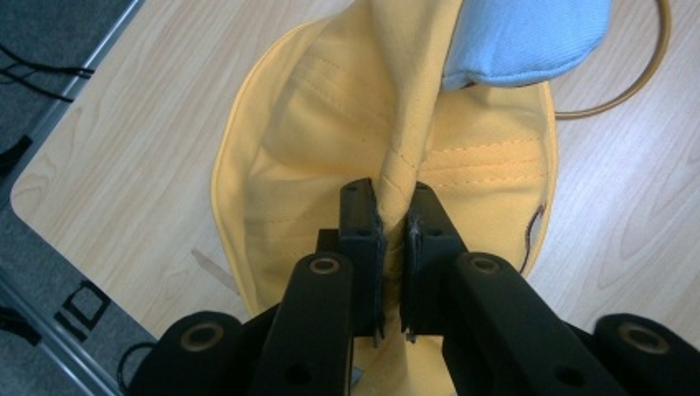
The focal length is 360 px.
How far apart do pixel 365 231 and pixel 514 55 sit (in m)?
0.058

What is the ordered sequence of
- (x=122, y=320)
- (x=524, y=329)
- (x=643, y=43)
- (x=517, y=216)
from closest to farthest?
(x=524, y=329)
(x=517, y=216)
(x=643, y=43)
(x=122, y=320)

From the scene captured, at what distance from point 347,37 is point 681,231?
29.1 centimetres

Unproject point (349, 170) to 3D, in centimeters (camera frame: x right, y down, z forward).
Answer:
(0.0, -1.1, 14.2)

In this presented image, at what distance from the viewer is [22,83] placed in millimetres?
1070

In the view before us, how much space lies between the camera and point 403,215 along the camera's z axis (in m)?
0.094

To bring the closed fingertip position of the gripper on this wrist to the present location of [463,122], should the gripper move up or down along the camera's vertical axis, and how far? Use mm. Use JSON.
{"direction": "up", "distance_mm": 34}

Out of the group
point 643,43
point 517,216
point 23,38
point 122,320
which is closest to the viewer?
point 517,216

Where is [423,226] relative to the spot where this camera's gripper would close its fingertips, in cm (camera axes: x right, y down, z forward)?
(0.7, 0.0, -2.8)

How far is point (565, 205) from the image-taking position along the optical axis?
0.278m

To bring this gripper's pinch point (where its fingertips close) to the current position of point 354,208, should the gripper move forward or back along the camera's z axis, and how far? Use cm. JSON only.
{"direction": "back", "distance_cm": 1.8}

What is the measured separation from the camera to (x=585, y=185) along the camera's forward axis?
0.910 feet

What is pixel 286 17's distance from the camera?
1.069 ft

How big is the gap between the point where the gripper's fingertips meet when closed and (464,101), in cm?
5.6

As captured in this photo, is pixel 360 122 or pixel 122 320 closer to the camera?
pixel 360 122

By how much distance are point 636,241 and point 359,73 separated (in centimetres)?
26.4

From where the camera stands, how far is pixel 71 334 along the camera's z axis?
3.207ft

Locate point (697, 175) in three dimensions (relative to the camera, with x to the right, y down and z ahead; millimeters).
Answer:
(264, -16, 268)

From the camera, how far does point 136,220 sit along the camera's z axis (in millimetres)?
323

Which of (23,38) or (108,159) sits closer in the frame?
(108,159)

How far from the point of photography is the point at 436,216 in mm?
89

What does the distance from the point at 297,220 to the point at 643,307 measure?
27.8 cm

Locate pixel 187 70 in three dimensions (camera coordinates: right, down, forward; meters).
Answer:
(-0.150, -0.119, 0.332)

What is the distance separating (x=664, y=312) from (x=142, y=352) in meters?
1.092

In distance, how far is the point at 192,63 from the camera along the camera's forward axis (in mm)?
332

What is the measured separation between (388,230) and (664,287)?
288mm

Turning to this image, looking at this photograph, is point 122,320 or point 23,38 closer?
point 122,320
